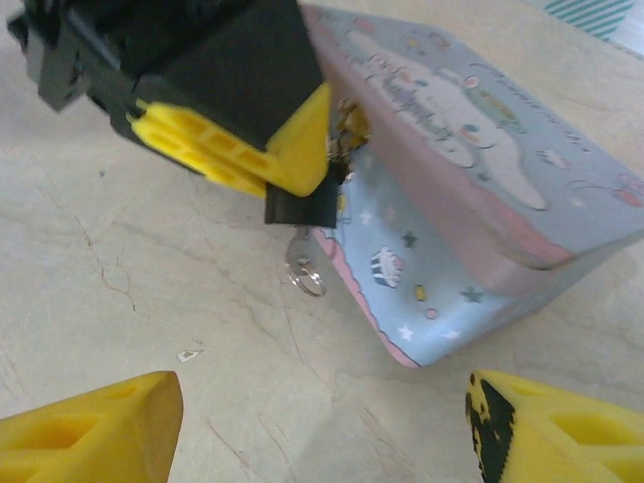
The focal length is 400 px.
Operator: Suppose the picture is shown in a mirror. Does the pouch @ <473, 171> then appear on the left?
Robot: yes
Operator: In Hebrew reading order, which of the pouch @ <473, 171> or the padlock @ <302, 206> would be read last?
Robot: the padlock
